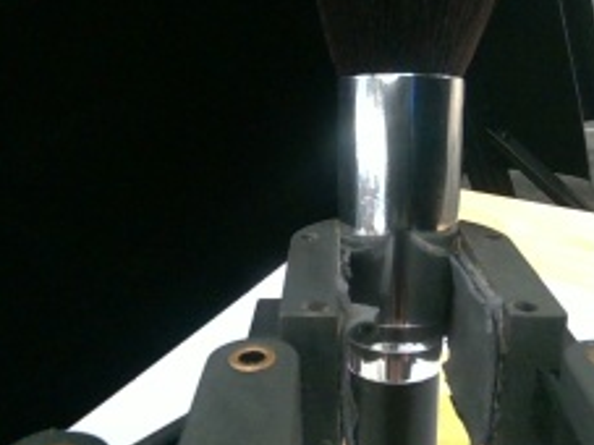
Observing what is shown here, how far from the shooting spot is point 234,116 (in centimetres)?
124.2

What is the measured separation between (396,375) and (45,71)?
1.075 meters

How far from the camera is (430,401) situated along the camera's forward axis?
0.093 metres

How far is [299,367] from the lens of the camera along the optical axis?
2.74 inches

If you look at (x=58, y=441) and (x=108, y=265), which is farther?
(x=108, y=265)

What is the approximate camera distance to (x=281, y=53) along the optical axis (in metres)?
1.276

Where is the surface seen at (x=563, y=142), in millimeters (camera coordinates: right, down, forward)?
(714, -214, 1476)

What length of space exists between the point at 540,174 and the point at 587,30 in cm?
58.5

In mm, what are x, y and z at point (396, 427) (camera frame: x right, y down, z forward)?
(16, 34, 91)

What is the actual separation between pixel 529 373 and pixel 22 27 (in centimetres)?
109.0

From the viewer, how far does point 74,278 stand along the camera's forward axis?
113.5 cm

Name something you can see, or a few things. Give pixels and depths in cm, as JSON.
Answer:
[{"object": "silver ferrule", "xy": [396, 155], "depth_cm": 9.1}]

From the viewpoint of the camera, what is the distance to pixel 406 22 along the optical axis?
86 millimetres

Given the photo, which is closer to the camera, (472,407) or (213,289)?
(472,407)

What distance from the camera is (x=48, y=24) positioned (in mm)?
1008

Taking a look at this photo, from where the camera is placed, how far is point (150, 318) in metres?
1.238

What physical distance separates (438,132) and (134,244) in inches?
45.19

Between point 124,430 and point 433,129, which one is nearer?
point 433,129
